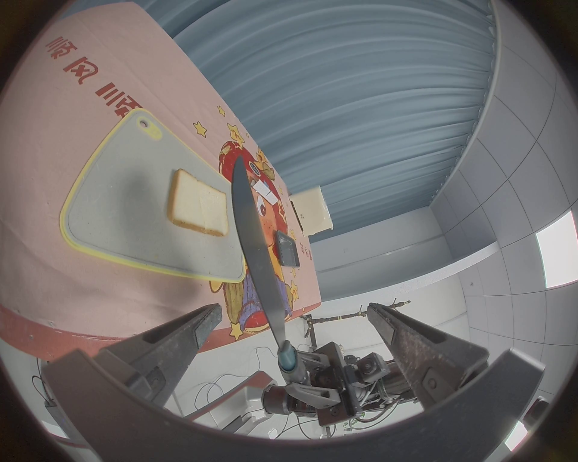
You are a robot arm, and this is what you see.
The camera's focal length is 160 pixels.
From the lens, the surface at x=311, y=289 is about 0.66 metres away.
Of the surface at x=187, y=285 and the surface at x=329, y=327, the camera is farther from the surface at x=329, y=327.
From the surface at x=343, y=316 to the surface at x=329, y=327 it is 0.42 metres.
